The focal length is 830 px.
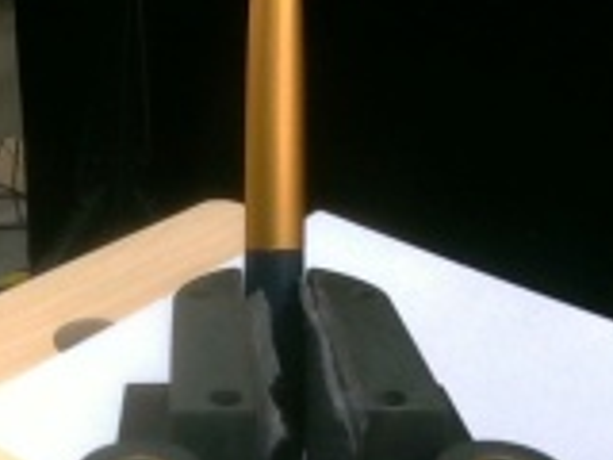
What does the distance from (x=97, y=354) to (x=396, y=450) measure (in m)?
0.417

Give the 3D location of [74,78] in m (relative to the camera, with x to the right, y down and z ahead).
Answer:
(-0.398, -0.259, 1.405)

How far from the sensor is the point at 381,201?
4.236 ft

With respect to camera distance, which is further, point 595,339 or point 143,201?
point 143,201

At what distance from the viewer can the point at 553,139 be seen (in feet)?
3.668

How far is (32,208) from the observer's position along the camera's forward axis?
146.9 cm

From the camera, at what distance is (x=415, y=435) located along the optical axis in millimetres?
78

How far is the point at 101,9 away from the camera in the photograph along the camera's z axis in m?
1.382

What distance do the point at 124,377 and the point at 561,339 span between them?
0.959 ft

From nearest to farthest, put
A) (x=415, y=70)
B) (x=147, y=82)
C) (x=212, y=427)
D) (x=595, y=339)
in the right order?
(x=212, y=427), (x=595, y=339), (x=415, y=70), (x=147, y=82)

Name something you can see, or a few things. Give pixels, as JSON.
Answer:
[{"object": "makeup brush", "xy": [270, 74]}]

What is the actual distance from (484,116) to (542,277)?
0.232 metres

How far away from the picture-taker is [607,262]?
3.676 feet

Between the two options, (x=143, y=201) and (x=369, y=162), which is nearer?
(x=369, y=162)

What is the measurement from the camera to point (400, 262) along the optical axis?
2.088 feet

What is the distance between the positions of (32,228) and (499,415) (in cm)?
118.1

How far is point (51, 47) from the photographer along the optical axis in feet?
4.432

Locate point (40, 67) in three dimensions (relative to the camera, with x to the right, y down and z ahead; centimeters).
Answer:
(-44.2, -27.0, 135.4)
